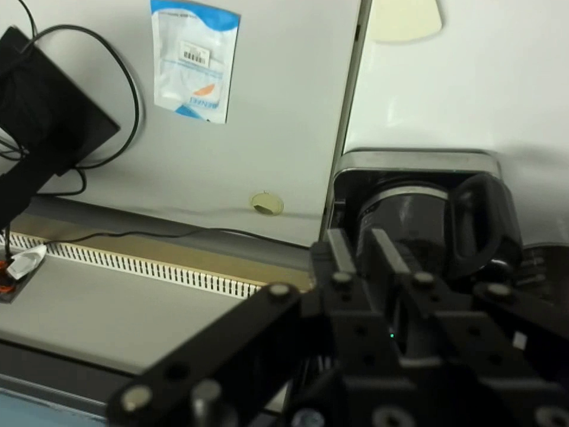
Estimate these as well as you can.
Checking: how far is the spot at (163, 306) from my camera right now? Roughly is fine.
roughly 88 centimetres
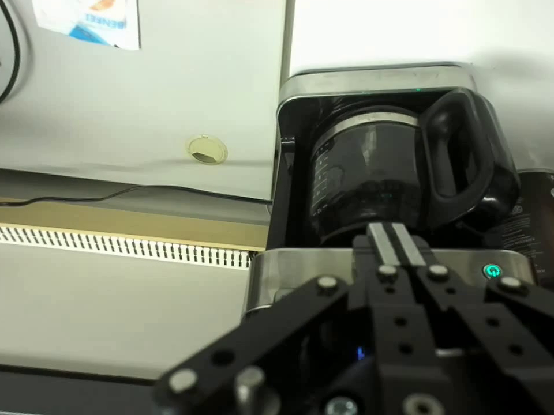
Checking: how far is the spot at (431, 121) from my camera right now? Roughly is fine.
roughly 36 centimetres
